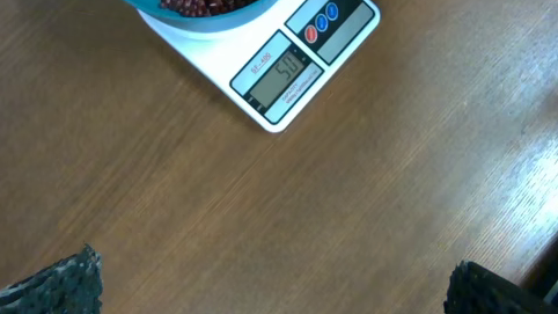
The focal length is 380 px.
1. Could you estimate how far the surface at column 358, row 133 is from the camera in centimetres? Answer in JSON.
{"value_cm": 34.6}
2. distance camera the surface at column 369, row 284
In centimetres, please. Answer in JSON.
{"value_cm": 33.4}
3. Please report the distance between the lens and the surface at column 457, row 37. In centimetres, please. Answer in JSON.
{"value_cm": 35.6}
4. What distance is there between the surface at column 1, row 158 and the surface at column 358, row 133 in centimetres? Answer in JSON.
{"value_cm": 32.7}
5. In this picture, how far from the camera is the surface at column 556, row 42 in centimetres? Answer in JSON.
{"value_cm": 35.6}
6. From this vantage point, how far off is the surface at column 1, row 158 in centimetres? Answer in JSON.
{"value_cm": 34.1}
